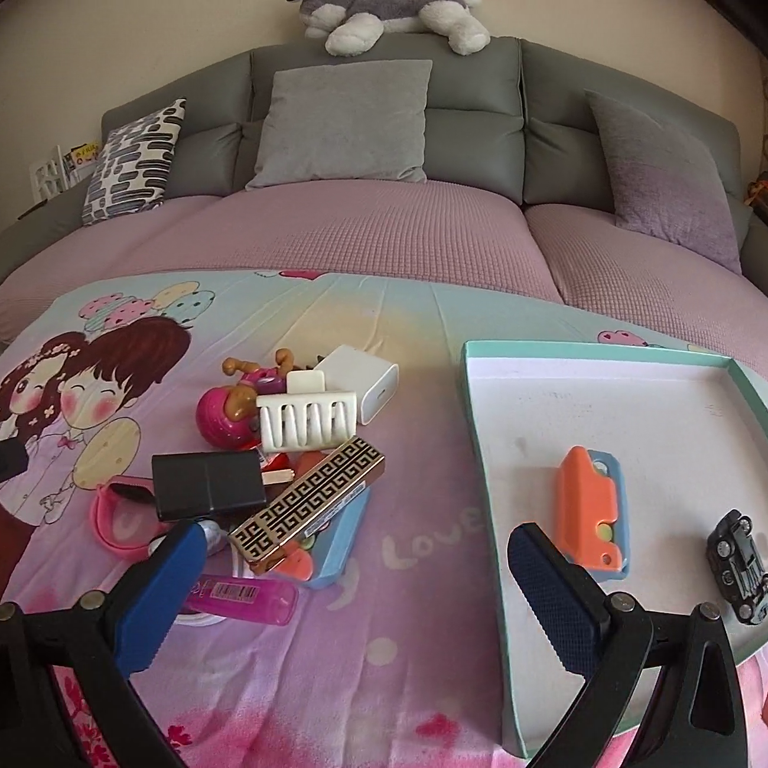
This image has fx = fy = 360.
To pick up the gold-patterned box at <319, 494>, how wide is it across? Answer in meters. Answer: About 0.023 m
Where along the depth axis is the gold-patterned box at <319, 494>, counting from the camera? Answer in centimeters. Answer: About 15.9 cm
